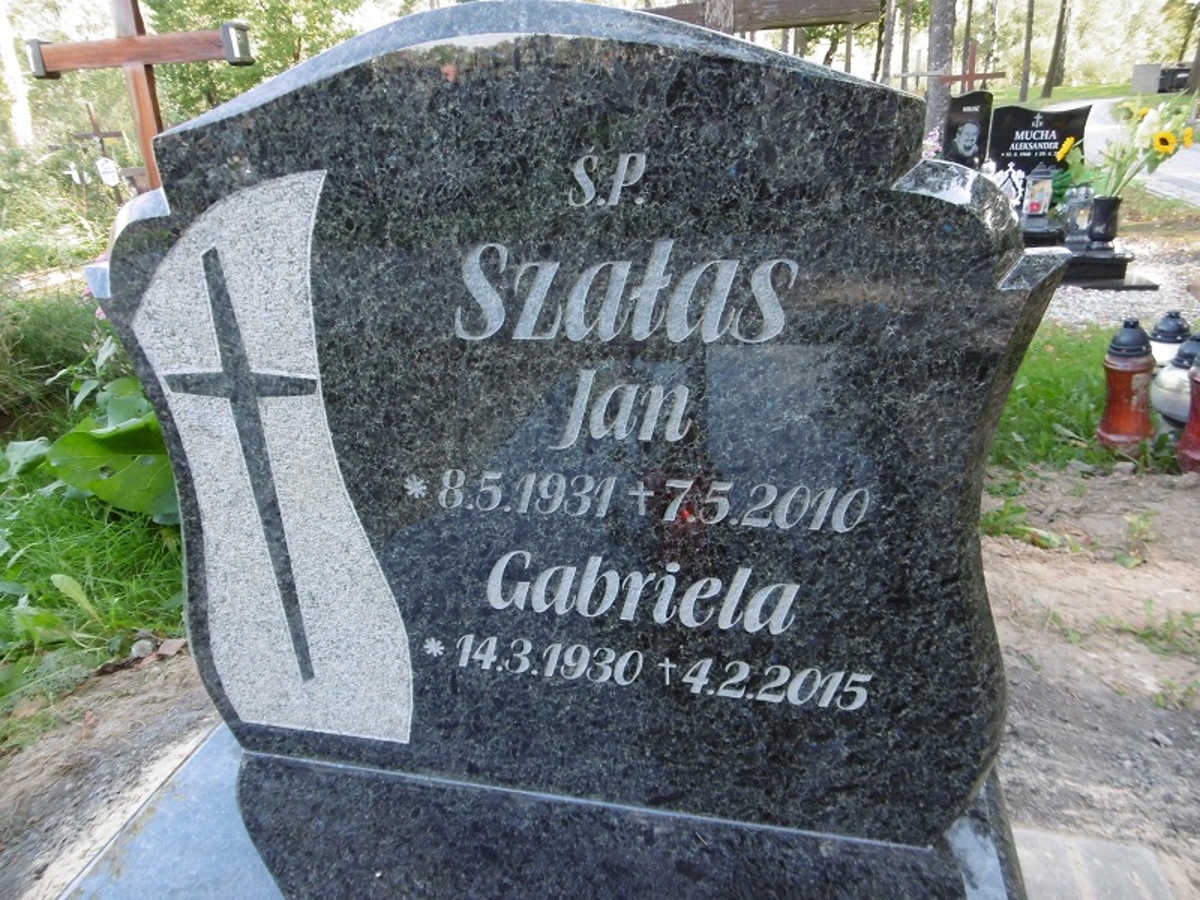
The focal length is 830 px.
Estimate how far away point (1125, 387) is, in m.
1.940
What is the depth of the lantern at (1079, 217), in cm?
485.0
